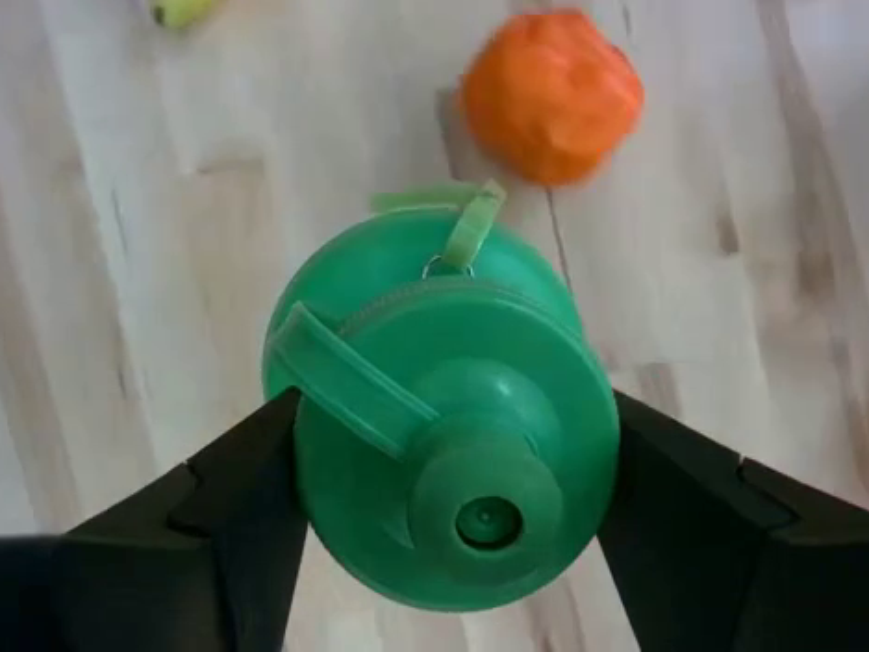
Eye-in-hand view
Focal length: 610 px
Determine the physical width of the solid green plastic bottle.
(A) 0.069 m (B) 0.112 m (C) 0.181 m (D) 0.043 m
(D) 0.043 m
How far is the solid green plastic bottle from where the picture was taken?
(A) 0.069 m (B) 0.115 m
(A) 0.069 m
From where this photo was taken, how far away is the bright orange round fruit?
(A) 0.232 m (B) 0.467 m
(A) 0.232 m
